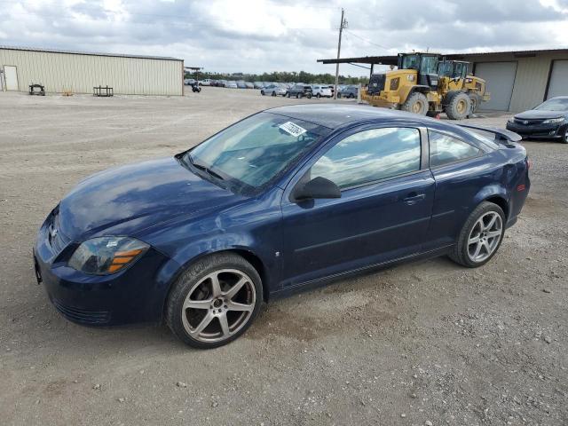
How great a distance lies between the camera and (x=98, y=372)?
281 centimetres

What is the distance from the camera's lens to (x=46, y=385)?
2.66 meters

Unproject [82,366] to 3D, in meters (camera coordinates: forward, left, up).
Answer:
(2.86, 1.28, -0.97)

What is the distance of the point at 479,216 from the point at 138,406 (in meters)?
3.34

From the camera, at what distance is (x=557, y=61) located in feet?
85.5

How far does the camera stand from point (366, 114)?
385 cm

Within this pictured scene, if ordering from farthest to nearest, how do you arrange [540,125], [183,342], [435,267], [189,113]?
[189,113] → [540,125] → [435,267] → [183,342]

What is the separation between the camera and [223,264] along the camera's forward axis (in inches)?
115

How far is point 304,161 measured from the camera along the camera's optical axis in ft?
10.7

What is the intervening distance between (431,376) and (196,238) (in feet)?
5.73

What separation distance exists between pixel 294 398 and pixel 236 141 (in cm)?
225

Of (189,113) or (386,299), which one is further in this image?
(189,113)

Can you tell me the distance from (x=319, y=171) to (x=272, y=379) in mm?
1469

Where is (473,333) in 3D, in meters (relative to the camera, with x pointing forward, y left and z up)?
(3.39, -1.43, -0.91)

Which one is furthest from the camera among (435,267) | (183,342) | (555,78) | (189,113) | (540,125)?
(555,78)

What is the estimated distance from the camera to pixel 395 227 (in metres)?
3.68

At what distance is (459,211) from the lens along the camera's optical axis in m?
4.09

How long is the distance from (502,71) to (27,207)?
3074 centimetres

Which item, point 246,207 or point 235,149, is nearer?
point 246,207

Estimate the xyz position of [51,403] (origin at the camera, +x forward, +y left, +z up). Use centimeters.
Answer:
(253, 131, -107)

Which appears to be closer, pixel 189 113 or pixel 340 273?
pixel 340 273

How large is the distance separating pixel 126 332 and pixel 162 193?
103cm

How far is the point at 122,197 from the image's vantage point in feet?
10.7
